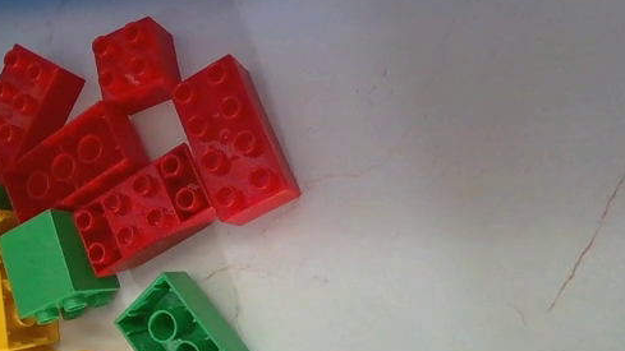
> To look directly at the green lego near 179,335, should a person facing the camera head-on turn right or left?
a. right
b. left
a
> Suppose someone pokes the green lego near 179,335 so it slides right in the picture; does it go away from the centre or toward the centre of the frame?
a. away from the centre
b. toward the centre
b
